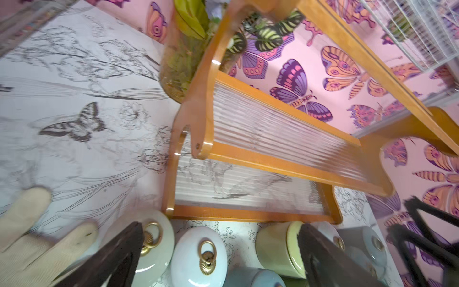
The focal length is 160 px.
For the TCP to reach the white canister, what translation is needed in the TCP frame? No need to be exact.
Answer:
left by 3 centimeters, down by 11 centimeters, forward by 5 centimeters
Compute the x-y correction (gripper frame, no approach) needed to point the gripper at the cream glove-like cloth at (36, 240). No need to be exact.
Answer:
left by 21 centimeters, down by 9 centimeters
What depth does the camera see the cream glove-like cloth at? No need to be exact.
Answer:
18 centimeters
